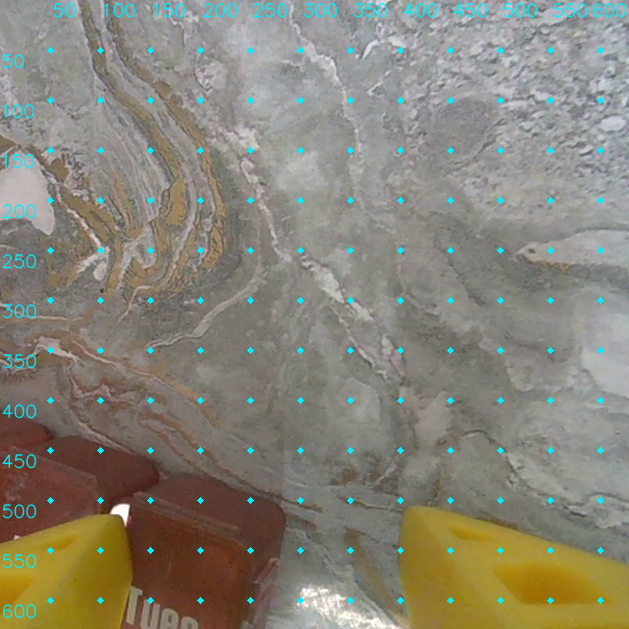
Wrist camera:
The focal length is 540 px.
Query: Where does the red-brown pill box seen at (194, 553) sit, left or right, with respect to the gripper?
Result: I'm going with left.
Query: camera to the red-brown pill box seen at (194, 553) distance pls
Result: 9.3 centimetres or so.
